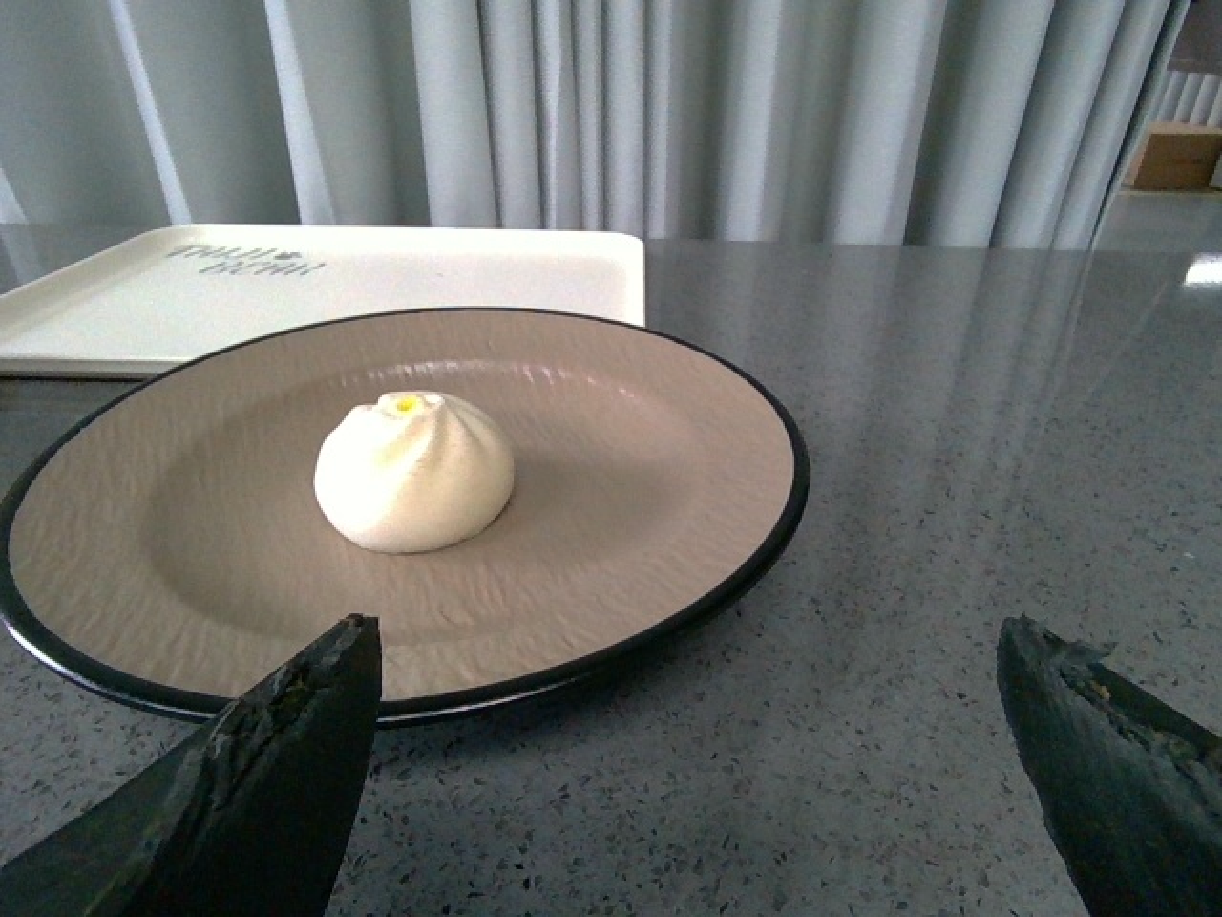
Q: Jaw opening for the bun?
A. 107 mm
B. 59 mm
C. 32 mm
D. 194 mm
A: B
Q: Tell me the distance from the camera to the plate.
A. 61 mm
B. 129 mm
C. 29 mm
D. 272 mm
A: D
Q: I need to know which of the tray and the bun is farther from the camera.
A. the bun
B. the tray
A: B
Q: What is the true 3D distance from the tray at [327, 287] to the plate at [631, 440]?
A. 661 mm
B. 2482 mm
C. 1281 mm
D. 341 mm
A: D
